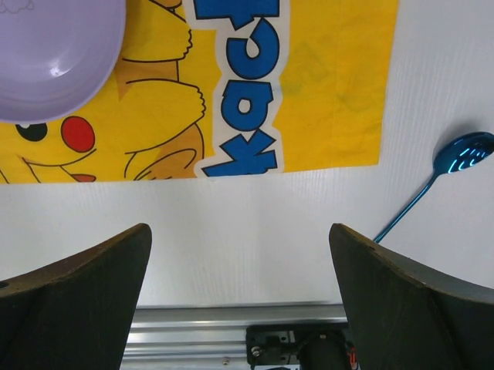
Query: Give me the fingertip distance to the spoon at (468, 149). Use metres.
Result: 0.247 meters
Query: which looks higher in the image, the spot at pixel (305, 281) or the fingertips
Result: the fingertips
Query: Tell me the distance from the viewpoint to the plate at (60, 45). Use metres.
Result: 0.245 meters
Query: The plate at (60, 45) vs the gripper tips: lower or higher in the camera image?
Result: higher
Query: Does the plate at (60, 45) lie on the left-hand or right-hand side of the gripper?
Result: left
